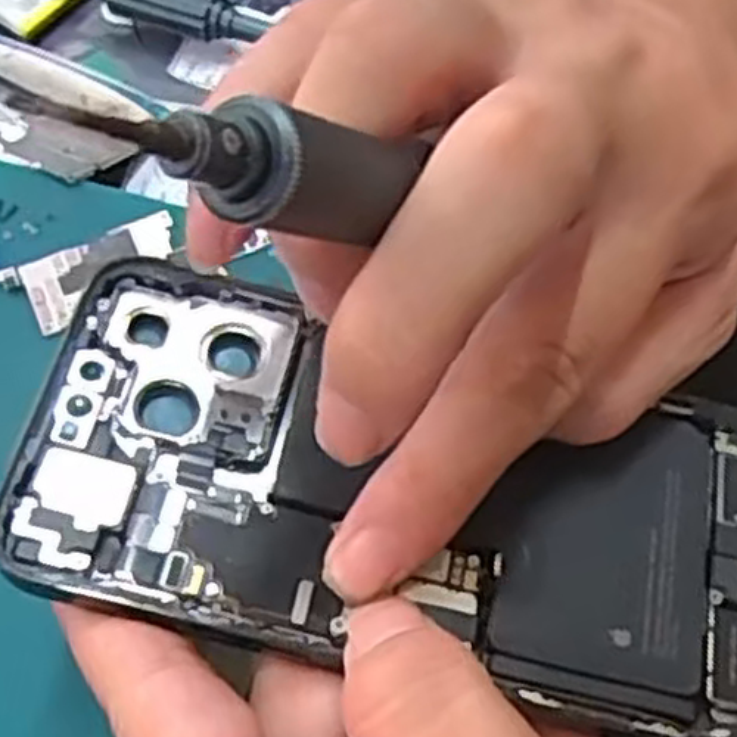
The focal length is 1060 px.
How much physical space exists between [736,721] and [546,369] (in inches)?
3.05

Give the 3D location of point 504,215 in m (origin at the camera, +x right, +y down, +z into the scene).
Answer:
(0.019, -0.021, 0.150)

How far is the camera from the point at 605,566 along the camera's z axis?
211 mm

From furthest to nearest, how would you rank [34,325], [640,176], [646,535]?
[34,325], [646,535], [640,176]

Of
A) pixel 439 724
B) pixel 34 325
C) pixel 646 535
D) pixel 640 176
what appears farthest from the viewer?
pixel 34 325

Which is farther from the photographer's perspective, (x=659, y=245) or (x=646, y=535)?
(x=646, y=535)

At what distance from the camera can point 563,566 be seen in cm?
20.9

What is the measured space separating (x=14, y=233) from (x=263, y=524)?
5.72 inches

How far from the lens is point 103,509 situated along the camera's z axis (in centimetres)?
20.2

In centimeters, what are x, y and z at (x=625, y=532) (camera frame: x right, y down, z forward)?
(5.3, 3.4, 21.7)

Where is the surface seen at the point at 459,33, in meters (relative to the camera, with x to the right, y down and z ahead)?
(0.014, -0.051, 0.167)

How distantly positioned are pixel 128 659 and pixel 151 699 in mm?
11

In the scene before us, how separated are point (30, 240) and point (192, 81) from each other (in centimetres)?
8.5

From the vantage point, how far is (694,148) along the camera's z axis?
19.4 cm

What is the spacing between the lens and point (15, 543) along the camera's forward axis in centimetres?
19.5

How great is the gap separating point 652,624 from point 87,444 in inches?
4.61

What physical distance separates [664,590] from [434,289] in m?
0.097

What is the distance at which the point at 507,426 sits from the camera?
0.632ft

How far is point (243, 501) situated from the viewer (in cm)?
20.8

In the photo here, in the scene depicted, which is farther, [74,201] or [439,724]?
[74,201]

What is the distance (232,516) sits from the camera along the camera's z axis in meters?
0.205

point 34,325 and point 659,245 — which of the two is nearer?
point 659,245

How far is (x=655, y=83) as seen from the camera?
19.3 centimetres
